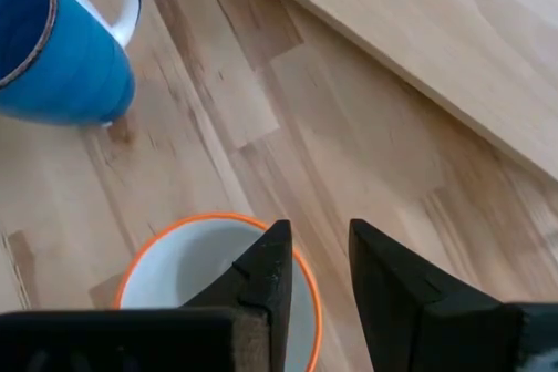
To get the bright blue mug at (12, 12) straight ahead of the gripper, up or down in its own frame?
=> Up.
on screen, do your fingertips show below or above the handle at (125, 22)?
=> Below.
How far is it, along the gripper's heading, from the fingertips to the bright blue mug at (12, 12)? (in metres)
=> 0.143 m.
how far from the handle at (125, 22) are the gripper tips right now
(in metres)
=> 0.215 m.
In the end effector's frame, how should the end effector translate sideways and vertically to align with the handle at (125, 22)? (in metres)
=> 0.120 m left; 0.067 m up.
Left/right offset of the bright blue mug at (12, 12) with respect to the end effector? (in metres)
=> 0.179 m left.
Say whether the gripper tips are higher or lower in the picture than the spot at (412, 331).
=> Higher.
